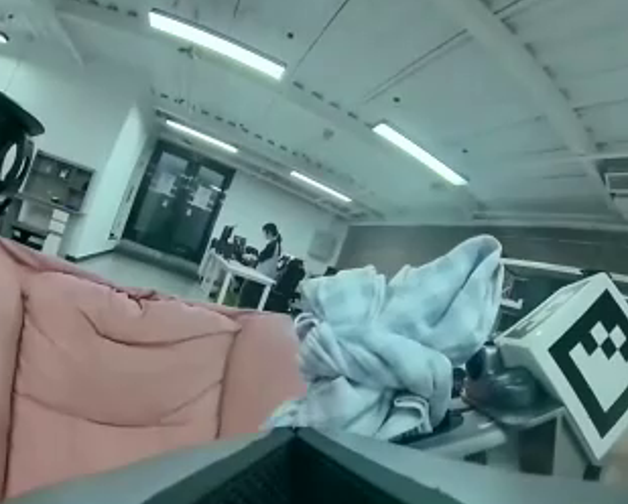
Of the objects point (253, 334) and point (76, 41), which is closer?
point (253, 334)

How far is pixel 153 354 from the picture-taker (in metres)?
0.47

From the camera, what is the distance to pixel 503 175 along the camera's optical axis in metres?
3.56

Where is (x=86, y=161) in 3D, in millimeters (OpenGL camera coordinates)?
(-3176, 1357, -3652)

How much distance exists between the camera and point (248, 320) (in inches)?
25.22

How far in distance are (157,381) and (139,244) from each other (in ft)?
16.33

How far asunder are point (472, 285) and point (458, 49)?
2804mm

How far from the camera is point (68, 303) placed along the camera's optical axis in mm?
400

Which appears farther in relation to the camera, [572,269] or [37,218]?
[37,218]

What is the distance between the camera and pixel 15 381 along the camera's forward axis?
0.32 metres

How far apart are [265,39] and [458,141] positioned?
2.37 meters

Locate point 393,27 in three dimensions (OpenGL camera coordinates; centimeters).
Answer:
(65.4, 182.3, -220.4)

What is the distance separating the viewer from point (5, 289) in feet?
1.09

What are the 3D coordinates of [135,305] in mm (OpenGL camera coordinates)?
(-316, -91, -485)

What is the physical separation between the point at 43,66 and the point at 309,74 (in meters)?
3.85

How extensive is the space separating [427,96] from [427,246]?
2600 millimetres

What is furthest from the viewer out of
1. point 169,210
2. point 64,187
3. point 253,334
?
point 169,210

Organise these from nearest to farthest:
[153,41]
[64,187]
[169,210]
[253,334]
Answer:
1. [253,334]
2. [153,41]
3. [64,187]
4. [169,210]

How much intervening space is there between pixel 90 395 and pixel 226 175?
4926 millimetres

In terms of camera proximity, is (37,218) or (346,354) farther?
(37,218)

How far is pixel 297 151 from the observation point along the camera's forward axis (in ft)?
16.83

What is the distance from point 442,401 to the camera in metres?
0.14

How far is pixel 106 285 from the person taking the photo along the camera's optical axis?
1.567 ft
